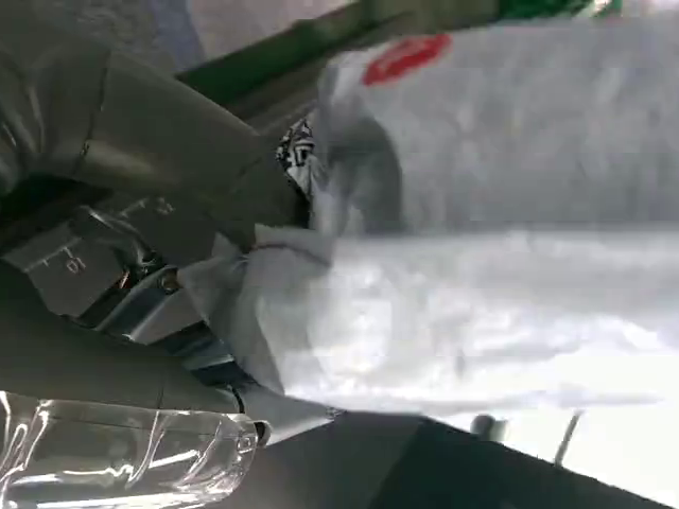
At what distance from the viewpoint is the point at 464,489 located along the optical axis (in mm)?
357

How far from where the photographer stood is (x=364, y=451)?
1.240ft

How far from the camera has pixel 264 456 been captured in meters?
0.28

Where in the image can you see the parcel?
[538,234]

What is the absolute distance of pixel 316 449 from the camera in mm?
326
